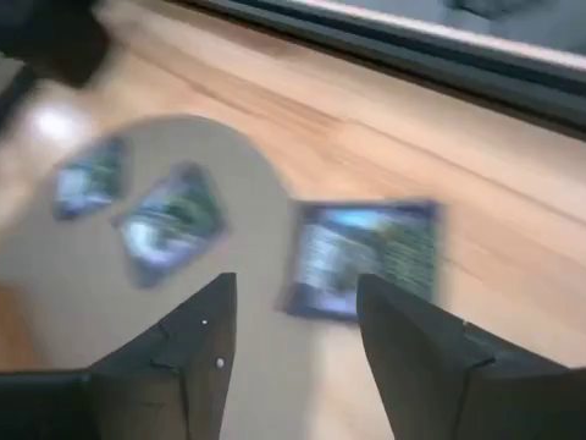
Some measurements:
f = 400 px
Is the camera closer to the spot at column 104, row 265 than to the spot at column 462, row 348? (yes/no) No.
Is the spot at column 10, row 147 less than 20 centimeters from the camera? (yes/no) No.
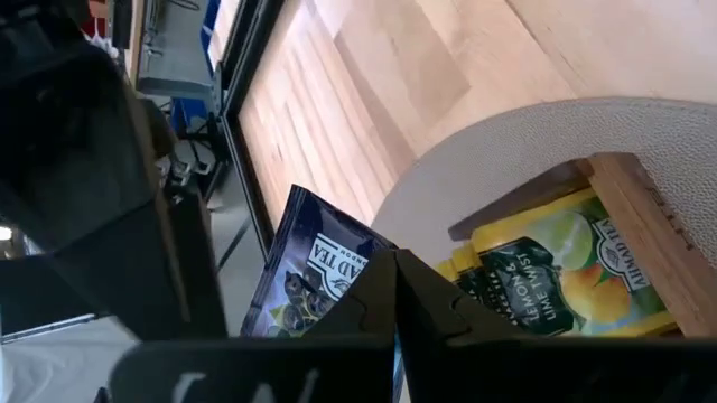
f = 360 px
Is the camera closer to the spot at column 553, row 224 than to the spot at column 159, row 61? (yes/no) Yes.
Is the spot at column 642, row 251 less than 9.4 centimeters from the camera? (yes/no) No.
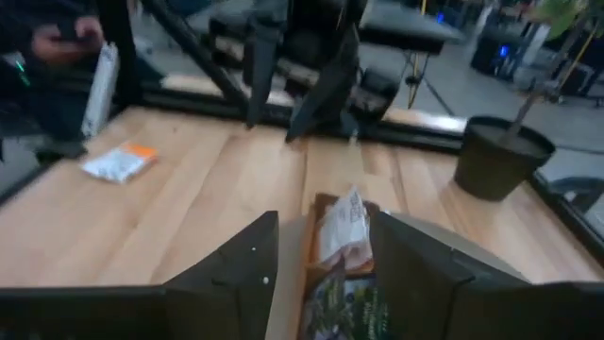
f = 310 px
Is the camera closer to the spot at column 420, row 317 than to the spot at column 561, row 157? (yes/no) Yes.
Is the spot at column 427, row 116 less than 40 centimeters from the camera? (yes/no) No.
